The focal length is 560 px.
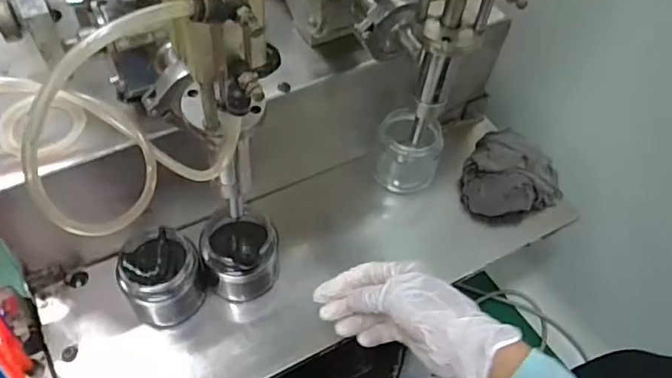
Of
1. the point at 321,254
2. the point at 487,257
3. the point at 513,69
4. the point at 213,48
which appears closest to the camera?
the point at 213,48

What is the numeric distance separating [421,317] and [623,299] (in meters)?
0.50

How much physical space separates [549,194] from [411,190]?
5.50 inches

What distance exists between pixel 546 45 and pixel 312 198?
0.43m

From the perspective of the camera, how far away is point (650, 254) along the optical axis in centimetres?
71.7

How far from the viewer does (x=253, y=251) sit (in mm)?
452

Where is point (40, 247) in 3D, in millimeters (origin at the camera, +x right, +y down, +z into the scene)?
(-259, 51, 482)

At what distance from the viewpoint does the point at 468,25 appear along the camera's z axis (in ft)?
1.26

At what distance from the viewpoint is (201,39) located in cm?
26.7

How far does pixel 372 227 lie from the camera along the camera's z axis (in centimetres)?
63.9

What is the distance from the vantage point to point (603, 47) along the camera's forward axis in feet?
2.39

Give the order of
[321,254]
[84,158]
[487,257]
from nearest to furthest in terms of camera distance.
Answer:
1. [84,158]
2. [487,257]
3. [321,254]

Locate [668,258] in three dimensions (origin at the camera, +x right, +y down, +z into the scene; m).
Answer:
(0.406, 0.085, 0.698)

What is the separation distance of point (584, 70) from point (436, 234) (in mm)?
341

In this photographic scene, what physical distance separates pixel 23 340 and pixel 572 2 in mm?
754

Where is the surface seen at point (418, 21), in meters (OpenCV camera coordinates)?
(0.056, -0.115, 0.387)

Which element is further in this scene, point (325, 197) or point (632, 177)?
point (632, 177)

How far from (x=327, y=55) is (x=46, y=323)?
1.133 feet

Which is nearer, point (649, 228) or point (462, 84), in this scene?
point (462, 84)

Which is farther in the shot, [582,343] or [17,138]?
[582,343]

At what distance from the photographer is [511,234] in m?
0.58

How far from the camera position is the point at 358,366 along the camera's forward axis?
2.516 ft

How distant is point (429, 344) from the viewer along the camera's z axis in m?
0.37
